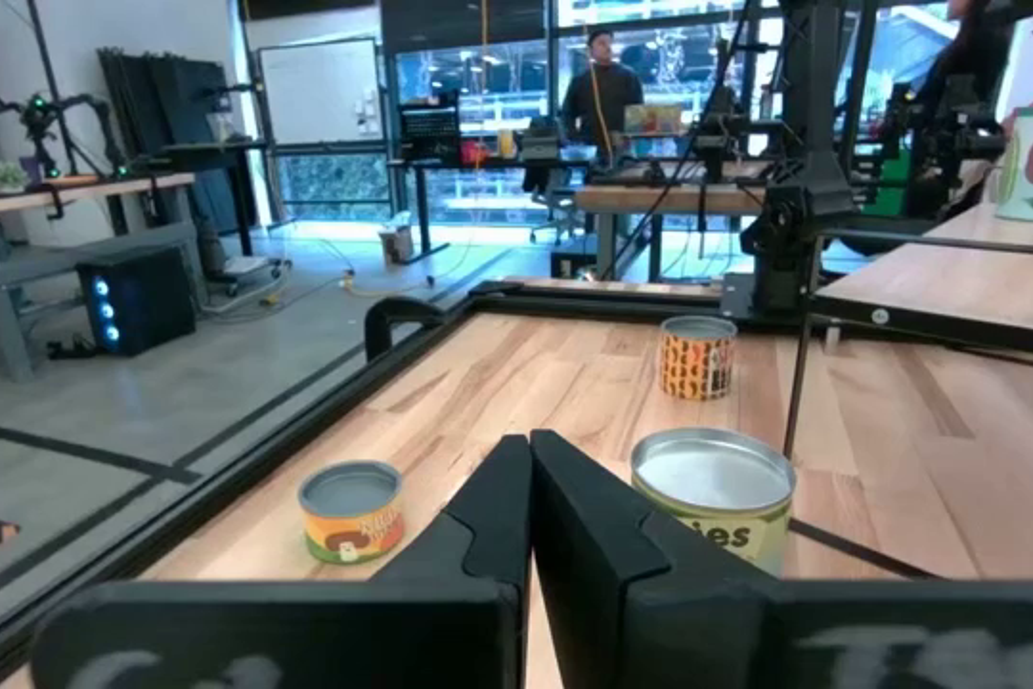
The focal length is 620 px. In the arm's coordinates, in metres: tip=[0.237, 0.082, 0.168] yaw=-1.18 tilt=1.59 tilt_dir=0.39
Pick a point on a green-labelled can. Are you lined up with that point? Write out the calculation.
Green-labelled can: pixel (716, 477)
Where the gripper would land if it went straight down: below the image
Gap right in the image ~ 0.090 m
Gap up in the image ~ 0.133 m
Image right, in the arm's axes = (cos(yaw), sin(yaw)) = (cos(-1.18), sin(-1.18)) = (0.381, -0.925)
Image up, in the arm's axes = (-sin(yaw), cos(yaw)) = (0.925, 0.381)
Move = gap right * image right + gap up * image up = 0.090 * (0.381, -0.925) + 0.133 * (0.925, 0.381) = (0.157, -0.033) m
Target = tip + move = (0.237, 0.082) + (0.157, -0.033) = (0.394, 0.049) m
Length of the move = sqrt(0.157**2 + (-0.033)**2) = 0.160 m
Lined up (within 0.02 m)? 0.160 >= 0.02, so no
